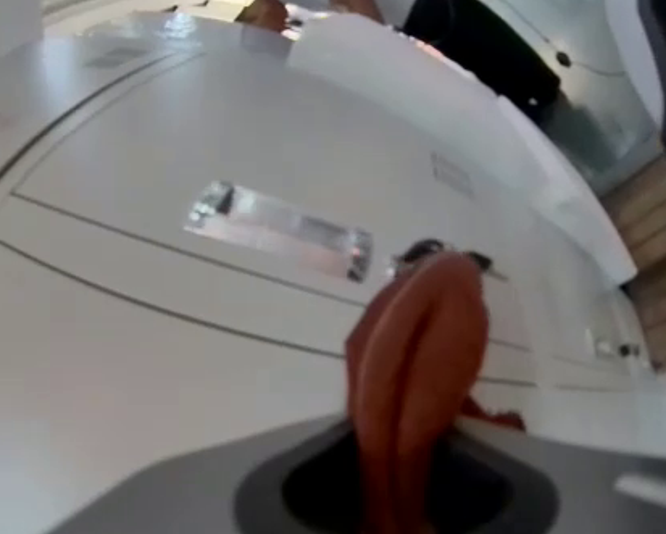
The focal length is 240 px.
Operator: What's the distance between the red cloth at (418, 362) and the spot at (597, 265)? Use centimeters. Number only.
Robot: 69.2
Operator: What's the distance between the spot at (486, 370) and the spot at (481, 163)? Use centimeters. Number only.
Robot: 34.2
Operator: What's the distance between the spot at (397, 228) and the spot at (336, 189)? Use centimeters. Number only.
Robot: 5.4
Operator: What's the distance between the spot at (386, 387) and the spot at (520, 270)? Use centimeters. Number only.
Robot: 23.5
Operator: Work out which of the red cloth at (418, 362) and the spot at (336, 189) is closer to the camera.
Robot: red cloth at (418, 362)
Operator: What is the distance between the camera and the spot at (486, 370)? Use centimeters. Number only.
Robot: 13.5
